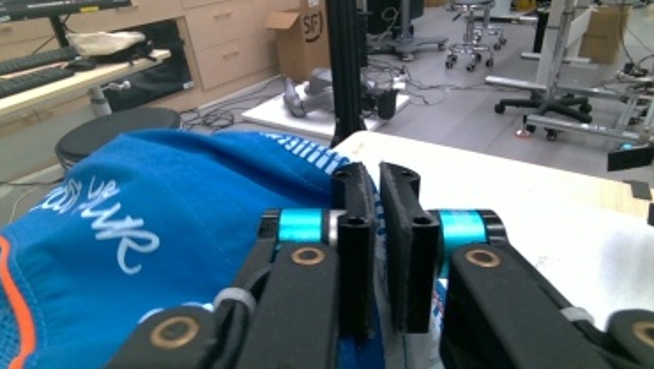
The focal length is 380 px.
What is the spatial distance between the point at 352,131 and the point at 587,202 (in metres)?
1.039

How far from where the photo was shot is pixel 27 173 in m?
2.090

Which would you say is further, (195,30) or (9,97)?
(195,30)

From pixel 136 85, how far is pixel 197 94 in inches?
16.55

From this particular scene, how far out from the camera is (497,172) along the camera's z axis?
0.584 meters

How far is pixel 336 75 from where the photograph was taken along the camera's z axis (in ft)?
4.507

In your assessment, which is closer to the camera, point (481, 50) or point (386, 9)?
point (481, 50)

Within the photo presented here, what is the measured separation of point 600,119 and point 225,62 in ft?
8.060

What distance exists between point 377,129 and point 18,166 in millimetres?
1659

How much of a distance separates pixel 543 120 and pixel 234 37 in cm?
215.0

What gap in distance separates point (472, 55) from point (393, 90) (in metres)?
1.312

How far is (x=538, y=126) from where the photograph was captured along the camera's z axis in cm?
206.3

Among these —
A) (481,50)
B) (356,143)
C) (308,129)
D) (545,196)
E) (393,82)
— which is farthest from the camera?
(481,50)

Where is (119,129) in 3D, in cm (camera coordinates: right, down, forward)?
(-55.3, -14.6, 102.0)

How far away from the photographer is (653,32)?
2.971m

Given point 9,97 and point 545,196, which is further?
point 9,97

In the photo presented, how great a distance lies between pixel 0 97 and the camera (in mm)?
1109

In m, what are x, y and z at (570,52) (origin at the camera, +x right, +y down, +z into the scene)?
(1.864, -1.017, 2.864)

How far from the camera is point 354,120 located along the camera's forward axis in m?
1.462

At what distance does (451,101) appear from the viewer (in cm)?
245.0

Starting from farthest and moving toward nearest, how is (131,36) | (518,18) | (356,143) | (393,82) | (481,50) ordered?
(518,18)
(481,50)
(393,82)
(131,36)
(356,143)

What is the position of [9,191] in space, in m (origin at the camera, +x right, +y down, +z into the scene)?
(-1.613, 0.036, 1.955)

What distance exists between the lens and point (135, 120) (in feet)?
3.468
